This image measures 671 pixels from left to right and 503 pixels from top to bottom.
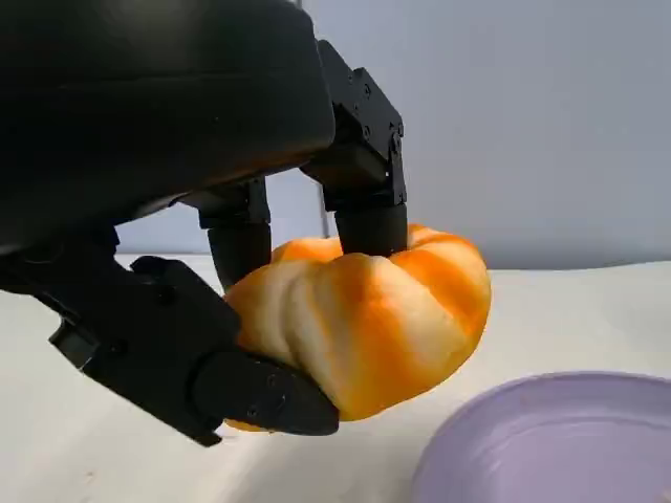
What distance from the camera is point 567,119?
364 mm

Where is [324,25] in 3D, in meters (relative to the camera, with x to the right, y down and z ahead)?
(-0.016, -0.216, 0.388)

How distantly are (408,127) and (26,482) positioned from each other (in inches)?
15.27

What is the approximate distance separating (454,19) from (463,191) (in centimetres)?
15.5

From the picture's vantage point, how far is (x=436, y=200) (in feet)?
1.389

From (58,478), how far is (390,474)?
0.594 ft

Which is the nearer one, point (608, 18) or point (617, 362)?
point (617, 362)

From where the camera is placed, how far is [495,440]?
20.9 centimetres

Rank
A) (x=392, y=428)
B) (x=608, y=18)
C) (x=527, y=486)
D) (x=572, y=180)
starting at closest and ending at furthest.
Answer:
(x=527, y=486) < (x=392, y=428) < (x=608, y=18) < (x=572, y=180)

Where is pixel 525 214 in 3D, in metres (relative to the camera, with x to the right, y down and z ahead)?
(0.182, -0.038, 0.405)

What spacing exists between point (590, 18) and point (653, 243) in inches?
8.35

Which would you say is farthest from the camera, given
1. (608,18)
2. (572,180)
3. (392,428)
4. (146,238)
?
(146,238)

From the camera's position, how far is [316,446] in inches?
8.95

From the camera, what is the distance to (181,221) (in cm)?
50.2

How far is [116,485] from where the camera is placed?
0.707ft

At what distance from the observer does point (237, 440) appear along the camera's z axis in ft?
0.771

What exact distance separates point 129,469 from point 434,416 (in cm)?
17.3

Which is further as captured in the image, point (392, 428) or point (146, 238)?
point (146, 238)

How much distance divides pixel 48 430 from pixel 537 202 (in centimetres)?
43.2

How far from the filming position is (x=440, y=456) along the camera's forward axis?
7.57 inches

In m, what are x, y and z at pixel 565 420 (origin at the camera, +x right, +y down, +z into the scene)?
(0.117, 0.088, 0.214)

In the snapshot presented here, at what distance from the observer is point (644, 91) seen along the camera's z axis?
0.341 metres

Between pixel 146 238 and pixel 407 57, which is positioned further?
pixel 146 238
